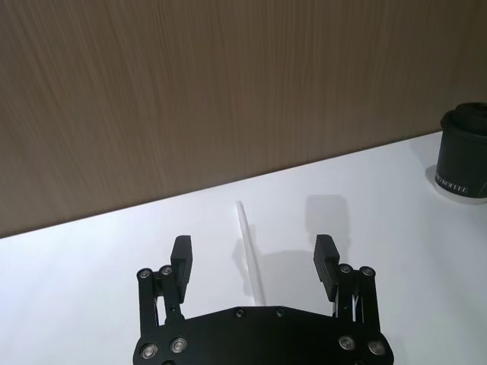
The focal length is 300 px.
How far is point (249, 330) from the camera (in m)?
0.116
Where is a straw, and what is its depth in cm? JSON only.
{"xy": [249, 251], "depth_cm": 32.9}
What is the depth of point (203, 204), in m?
0.410
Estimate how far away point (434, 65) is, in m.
0.475
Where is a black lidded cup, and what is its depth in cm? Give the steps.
Location: (464, 163)
Endpoints: (461, 104), (461, 195)
Apparent size = 195 − 104 = 91 px
Real size ≈ 10.9 cm
Distance = focal length × real size ÷ apparent size = 300 × 10.9 ÷ 91 = 35.9 cm
